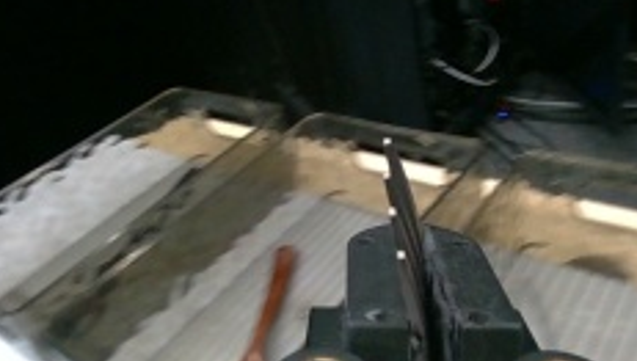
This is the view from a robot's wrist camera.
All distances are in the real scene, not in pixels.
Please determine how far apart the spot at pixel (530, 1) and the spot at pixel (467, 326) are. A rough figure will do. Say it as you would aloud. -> One hundred ninety-five centimetres.
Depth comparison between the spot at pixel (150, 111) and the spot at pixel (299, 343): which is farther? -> The spot at pixel (150, 111).
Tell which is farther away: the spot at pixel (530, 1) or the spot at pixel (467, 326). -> The spot at pixel (530, 1).
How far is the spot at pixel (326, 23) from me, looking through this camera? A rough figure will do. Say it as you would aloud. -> One hundred fifty-five centimetres.
